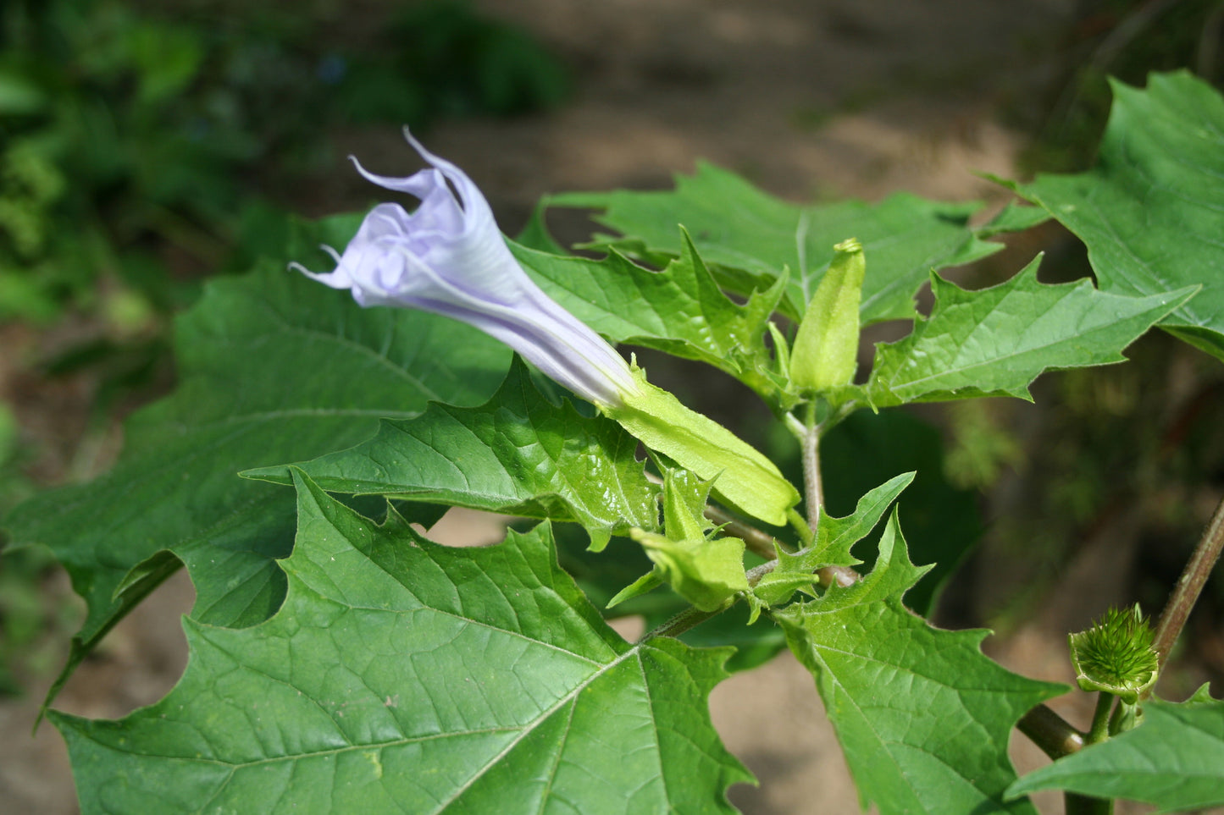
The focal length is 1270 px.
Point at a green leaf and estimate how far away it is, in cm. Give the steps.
Location: (794, 238)
Endpoints: (547, 200), (992, 252)
Size in pixels = √((992 - 547)² + (252 - 200)²) = 448 px
True size ≈ 10.2 cm
Distance = focal length · true size / size in pixels = 1270 · 10.2 / 448 = 28.9 cm
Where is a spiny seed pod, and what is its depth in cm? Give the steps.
Location: (1116, 655)
Endpoints: (1116, 608), (1118, 696)
Size in pixels = √((1118 - 1116)² + (696 - 608)²) = 88 px
True size ≈ 1.3 cm
Distance = focal length · true size / size in pixels = 1270 · 1.3 / 88 = 18.8 cm
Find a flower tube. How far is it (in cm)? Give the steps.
Location: (533, 324)
Endpoints: (357, 167), (786, 508)
Size in pixels = √((786 - 357)² + (508 - 167)²) = 548 px
True size ≈ 8.7 cm
Distance = focal length · true size / size in pixels = 1270 · 8.7 / 548 = 20.2 cm
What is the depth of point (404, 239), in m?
0.186
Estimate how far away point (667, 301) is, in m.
0.226
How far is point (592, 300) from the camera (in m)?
0.228
